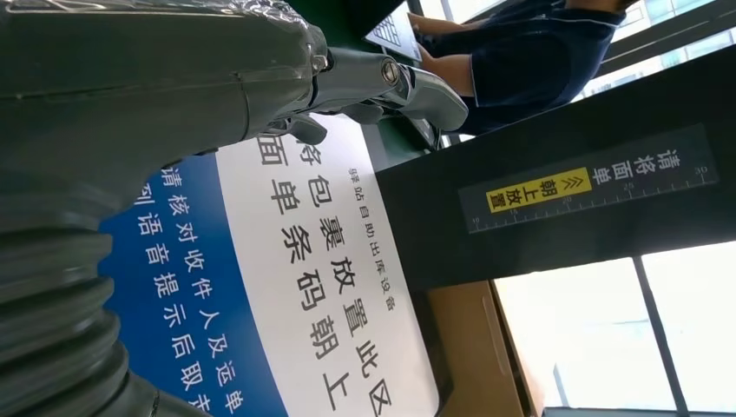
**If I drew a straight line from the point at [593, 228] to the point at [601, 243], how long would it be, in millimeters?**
16 mm.

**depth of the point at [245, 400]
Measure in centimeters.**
24 cm.

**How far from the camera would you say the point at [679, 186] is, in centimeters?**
31 cm.

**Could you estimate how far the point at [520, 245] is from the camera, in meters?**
0.39 m.

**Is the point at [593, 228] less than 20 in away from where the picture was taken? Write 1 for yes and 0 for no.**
1

